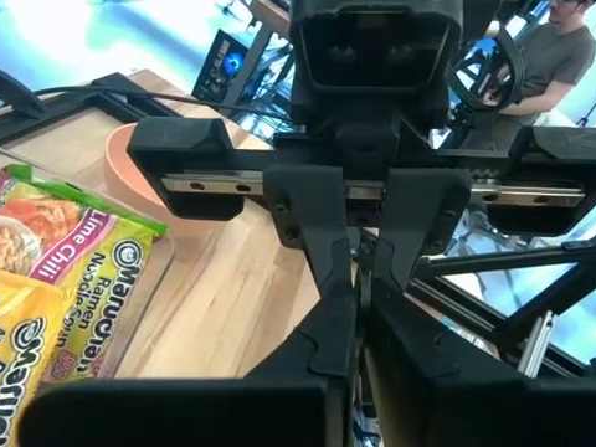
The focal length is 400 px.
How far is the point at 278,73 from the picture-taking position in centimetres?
276.6

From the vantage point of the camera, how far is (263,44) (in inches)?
68.88

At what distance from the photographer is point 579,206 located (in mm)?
153

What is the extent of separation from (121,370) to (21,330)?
109 millimetres

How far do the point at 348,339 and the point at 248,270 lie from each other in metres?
0.43

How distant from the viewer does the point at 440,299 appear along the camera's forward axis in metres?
0.63

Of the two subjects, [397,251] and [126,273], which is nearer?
[397,251]

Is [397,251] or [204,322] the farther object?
[204,322]

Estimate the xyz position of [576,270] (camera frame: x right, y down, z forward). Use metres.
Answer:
(0.407, 0.068, 0.556)

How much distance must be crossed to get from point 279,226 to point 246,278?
0.32 metres

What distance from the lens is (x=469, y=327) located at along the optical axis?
64.2 centimetres

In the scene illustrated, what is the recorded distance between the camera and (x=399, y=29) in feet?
0.39

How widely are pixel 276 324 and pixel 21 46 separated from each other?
7.589 feet

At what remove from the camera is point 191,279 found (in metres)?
0.44

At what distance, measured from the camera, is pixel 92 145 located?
1.660 feet

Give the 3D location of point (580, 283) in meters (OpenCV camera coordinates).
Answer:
(0.414, 0.088, 0.557)

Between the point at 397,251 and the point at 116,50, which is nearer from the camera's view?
the point at 397,251

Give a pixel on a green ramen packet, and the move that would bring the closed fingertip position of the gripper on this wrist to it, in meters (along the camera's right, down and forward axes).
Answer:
[44,253], offset (-0.191, 0.001, 0.177)
